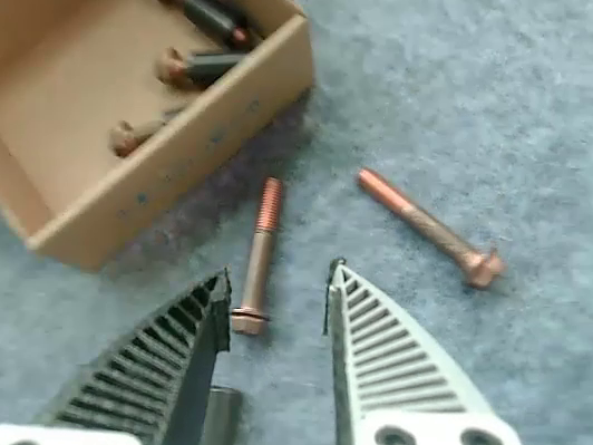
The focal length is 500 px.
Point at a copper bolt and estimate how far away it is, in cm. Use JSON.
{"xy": [479, 265], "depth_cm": 20.6}
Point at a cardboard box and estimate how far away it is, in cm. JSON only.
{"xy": [37, 61], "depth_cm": 30.5}
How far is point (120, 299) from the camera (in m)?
0.245
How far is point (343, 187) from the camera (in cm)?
24.1
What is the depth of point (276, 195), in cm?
24.1
